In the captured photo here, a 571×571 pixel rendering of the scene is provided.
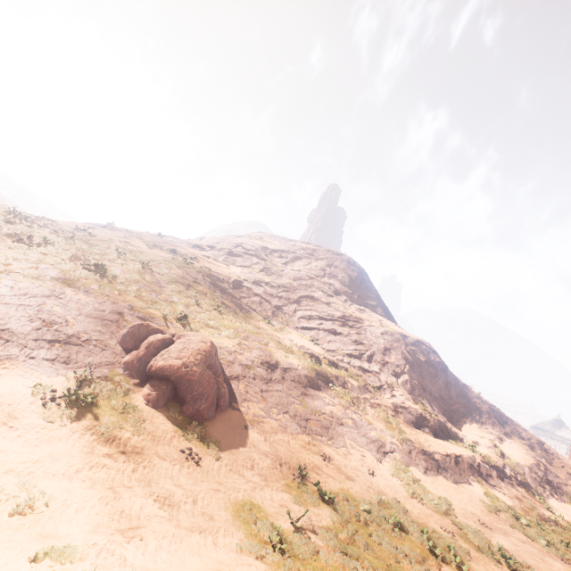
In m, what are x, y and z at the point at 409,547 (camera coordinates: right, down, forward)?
(4.09, 8.66, 9.45)

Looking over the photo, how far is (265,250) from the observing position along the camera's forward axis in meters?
46.5

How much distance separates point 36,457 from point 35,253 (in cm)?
1243

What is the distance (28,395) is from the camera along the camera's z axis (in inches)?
357

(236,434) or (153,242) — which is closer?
(236,434)

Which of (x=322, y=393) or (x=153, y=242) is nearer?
(x=322, y=393)

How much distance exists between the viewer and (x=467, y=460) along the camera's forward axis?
19766mm

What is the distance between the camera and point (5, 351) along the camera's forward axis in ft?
33.1

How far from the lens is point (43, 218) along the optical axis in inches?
762

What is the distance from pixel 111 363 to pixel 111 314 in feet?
10.2

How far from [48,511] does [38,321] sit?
8194 mm

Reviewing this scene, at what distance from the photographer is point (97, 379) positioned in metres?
11.0

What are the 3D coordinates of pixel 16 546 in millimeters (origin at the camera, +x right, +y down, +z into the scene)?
(-4744, 4602, 5035)

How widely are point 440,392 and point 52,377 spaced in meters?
34.6

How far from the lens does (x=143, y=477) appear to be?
8.06 m

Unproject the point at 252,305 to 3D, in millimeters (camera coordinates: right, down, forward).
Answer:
(-3315, 2043, 29062)

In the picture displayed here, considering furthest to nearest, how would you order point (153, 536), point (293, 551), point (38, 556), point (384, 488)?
point (384, 488)
point (293, 551)
point (153, 536)
point (38, 556)

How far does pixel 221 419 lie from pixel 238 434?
1000 mm

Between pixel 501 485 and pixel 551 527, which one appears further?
pixel 501 485

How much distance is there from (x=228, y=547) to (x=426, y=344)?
113 ft

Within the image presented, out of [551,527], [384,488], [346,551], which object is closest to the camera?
[346,551]

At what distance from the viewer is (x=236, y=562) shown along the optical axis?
244 inches

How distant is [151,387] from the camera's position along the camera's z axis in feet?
38.1
